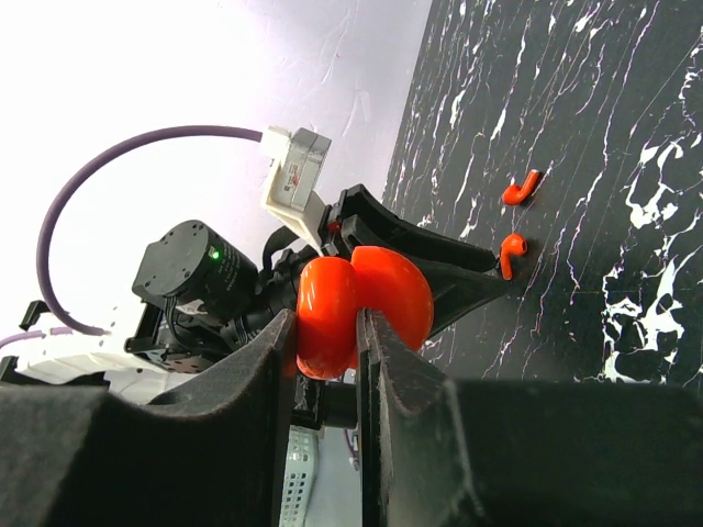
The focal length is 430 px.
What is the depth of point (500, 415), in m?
0.033
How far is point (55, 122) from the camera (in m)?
0.697
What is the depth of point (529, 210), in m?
0.297
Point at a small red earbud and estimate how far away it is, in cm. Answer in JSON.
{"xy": [513, 246], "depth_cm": 29.3}
